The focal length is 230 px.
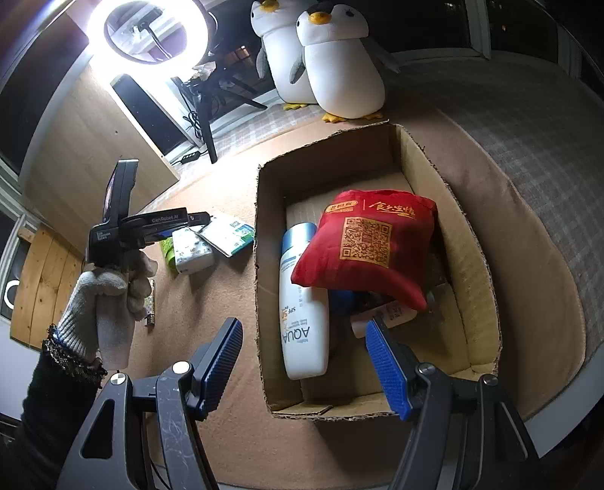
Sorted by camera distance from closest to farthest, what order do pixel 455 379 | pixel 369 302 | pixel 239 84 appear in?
pixel 455 379 < pixel 369 302 < pixel 239 84

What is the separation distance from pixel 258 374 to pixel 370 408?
0.131 m

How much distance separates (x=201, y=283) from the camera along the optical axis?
0.301m

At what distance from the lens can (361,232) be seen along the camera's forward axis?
6.44 inches

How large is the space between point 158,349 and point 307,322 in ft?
0.874

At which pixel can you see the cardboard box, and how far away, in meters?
(468, 287), 0.150 meters

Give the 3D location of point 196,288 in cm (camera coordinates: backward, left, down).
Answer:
(-30.2, 15.0, 3.8)

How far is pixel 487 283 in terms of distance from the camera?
12.3cm

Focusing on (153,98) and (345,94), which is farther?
(153,98)

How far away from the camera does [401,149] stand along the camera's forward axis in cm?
22.3

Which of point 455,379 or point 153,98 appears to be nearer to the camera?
point 455,379

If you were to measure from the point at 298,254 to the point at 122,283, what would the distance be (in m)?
0.198

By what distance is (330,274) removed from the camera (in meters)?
0.165

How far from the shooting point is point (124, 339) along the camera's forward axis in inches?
7.76

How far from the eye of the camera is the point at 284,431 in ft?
0.602

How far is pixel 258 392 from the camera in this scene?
0.689 feet

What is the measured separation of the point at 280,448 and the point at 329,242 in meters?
0.206

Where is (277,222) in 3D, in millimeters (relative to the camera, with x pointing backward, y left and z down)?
(-259, 28, -44)
